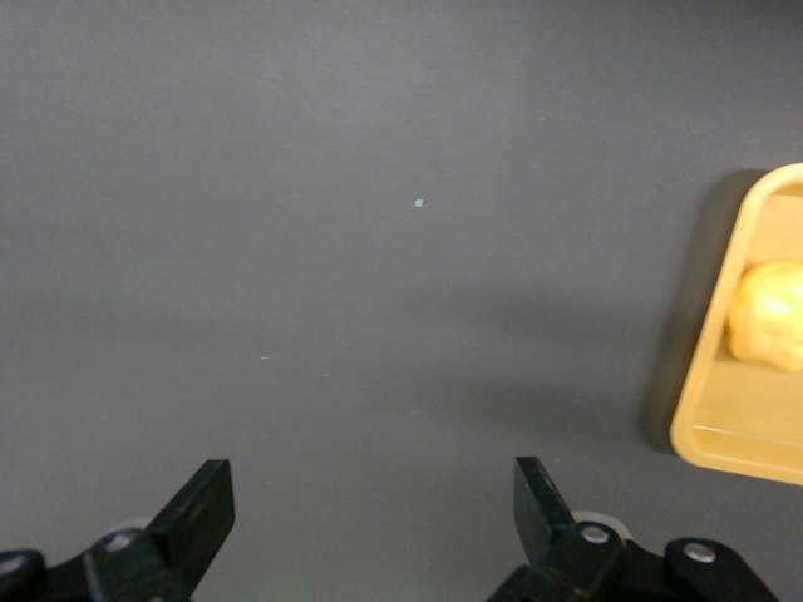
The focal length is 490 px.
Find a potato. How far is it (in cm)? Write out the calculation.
Position in the image: (765, 314)
Opposite edges: (763, 264), (763, 365)
Apparent span = 365 − 264 = 101 px
True span ≈ 8.1 cm
Distance = focal length × true span ÷ apparent span = 490 × 8.1 ÷ 101 = 39.3 cm
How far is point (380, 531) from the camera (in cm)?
52.7
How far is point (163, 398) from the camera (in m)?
0.52
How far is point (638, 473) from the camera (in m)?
0.47
